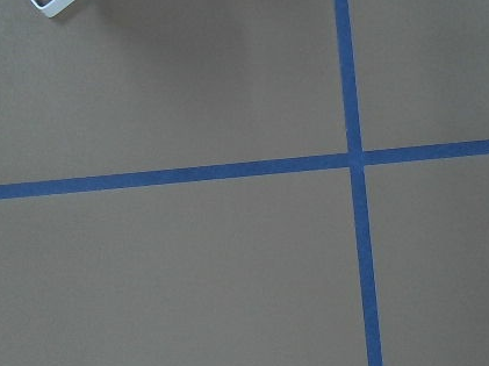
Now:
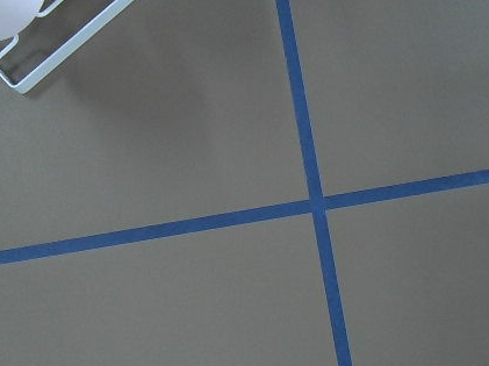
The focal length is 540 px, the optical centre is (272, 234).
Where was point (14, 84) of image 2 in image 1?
[41, 6]
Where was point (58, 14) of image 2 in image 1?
out of view
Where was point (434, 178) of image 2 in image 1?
[482, 140]
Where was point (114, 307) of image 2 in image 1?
[135, 251]
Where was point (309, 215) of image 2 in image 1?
[346, 170]
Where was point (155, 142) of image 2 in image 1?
[188, 80]
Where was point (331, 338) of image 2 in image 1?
[359, 300]
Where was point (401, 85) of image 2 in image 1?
[455, 38]
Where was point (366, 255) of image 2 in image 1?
[403, 215]
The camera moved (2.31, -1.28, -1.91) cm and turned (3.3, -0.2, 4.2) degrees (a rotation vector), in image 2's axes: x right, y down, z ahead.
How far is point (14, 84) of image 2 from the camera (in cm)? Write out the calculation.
Match in image 1: (41, 6)
Lens distortion: small
Corrected for the turn = (41, 6) rotated by (-3.3, 0.2, -4.2) degrees = (34, 59)
Disparity in y = 59 − 84 = -25 px
Pixels from centre = 59 − 234 = -175 px
Depth = (focal length × move down − pixels from centre × move ahead) ÷ disparity = (540 × (-1.28) − (-175) × (-1.91)) ÷ (-25) = (-691.2 − 334.25) ÷ (-25) = -1025.45 ÷ (-25) = 41.0 cm
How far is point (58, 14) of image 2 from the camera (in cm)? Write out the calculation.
Match in image 1: out of view, so can't triangulate
Estimated depth ≈ 41.1 cm
